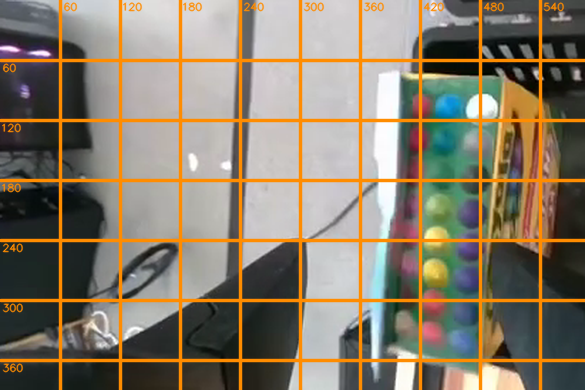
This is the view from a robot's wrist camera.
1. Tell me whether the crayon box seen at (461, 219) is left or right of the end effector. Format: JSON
{"value": "right"}
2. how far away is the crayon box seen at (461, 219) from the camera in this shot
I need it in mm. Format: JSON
{"value_mm": 108}
